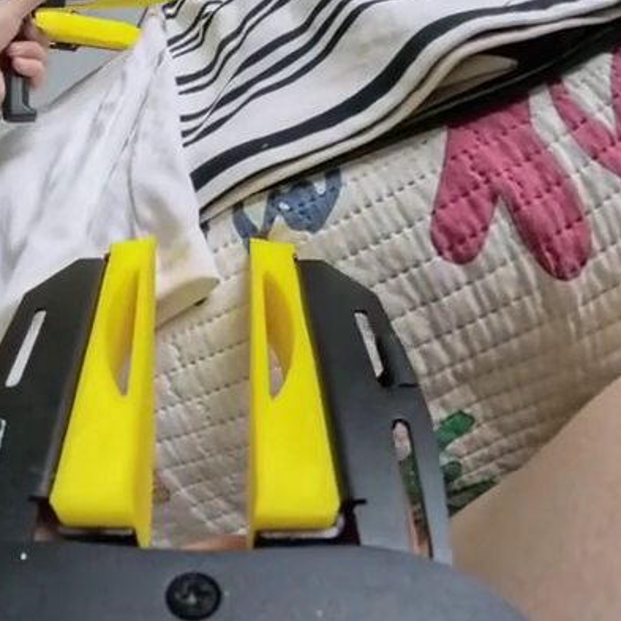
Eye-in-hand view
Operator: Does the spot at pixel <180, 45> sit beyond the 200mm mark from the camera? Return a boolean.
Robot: True
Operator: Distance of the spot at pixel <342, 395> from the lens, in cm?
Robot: Estimated at 8.2cm.
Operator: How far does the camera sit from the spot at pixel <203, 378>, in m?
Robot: About 0.194m.
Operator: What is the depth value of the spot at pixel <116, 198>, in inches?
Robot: It's about 8.9in away.
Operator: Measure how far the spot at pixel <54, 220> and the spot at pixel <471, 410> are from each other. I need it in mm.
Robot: They're about 236mm apart.
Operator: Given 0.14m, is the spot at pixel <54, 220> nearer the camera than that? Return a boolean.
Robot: False
